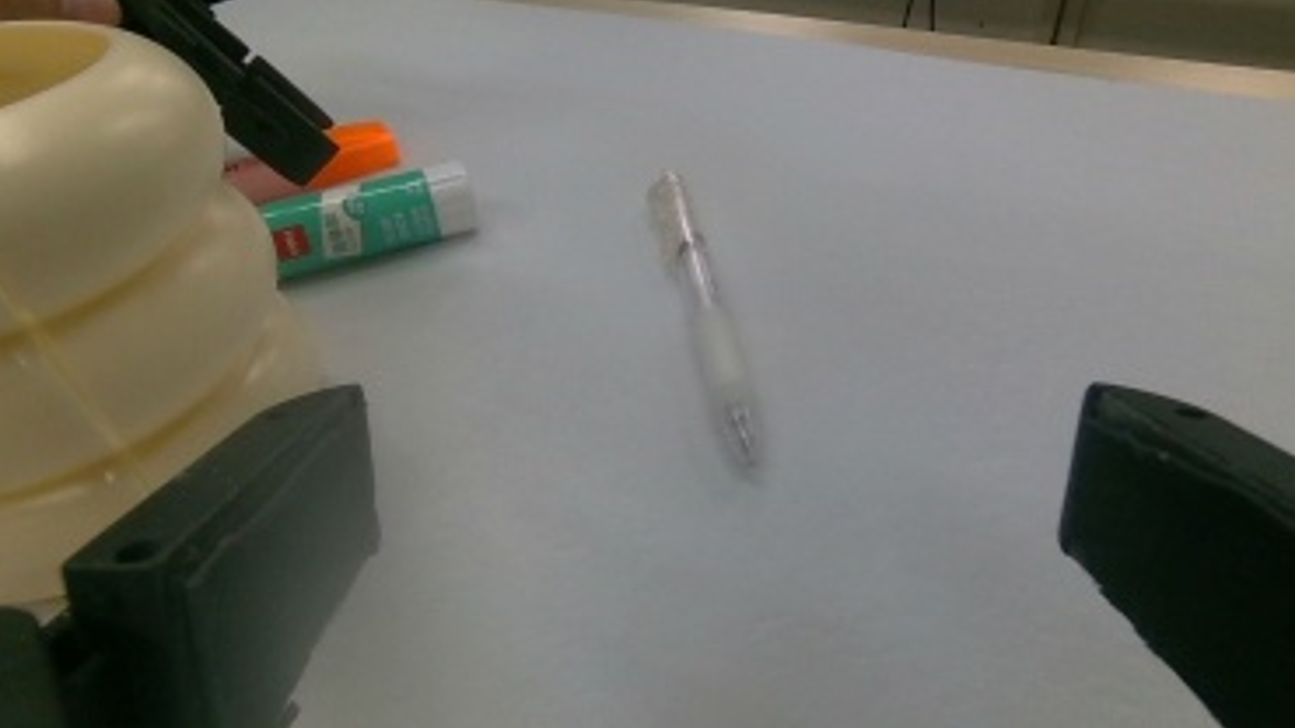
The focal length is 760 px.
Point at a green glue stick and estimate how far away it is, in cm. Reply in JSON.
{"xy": [337, 225], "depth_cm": 25.4}
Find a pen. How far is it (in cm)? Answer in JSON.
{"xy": [684, 250], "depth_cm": 24.6}
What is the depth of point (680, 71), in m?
0.39
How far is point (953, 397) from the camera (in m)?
0.20
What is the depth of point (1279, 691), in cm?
6.7
